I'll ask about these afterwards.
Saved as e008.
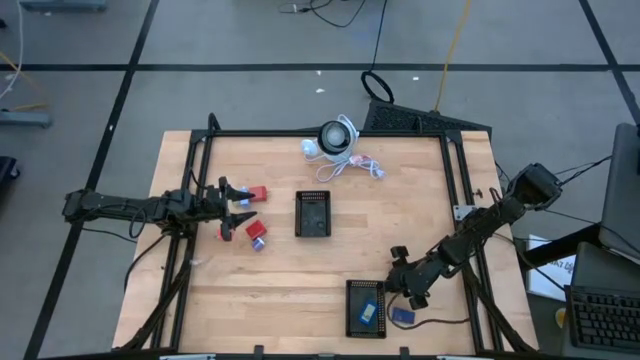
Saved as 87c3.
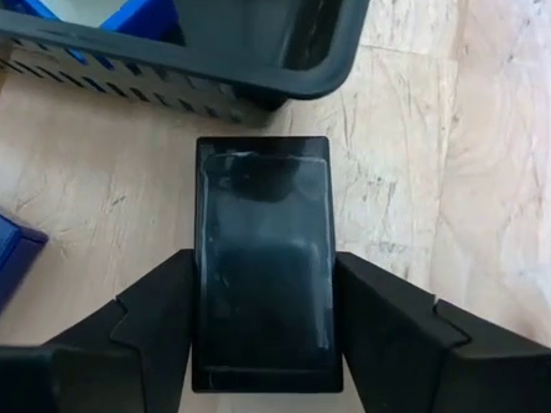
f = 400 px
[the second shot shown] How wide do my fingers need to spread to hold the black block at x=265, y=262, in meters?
0.031 m
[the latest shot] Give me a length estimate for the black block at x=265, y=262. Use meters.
0.056 m
